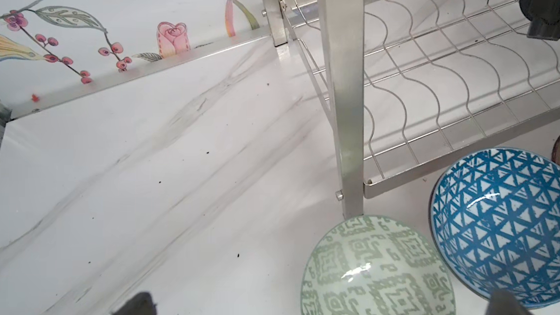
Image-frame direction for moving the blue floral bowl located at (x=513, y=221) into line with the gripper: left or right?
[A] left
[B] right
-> [A] left
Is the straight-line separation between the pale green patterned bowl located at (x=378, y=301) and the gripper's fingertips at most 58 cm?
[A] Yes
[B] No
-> [A] Yes
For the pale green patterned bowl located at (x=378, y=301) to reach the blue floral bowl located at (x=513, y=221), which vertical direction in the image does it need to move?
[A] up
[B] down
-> [A] up
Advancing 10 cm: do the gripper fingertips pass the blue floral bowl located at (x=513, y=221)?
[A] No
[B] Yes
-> [A] No
